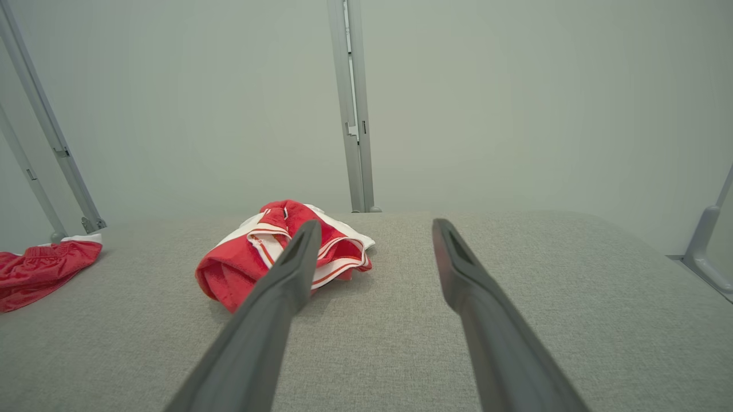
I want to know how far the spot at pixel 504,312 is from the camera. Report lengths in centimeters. 6.9 centimeters.
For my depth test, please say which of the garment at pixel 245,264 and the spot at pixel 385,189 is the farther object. The spot at pixel 385,189.
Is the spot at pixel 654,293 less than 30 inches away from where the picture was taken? Yes.
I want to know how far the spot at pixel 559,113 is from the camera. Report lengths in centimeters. 71.6 centimeters.
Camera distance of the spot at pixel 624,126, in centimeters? 70.5 centimeters.
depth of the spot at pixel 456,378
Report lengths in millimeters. 233 millimeters.
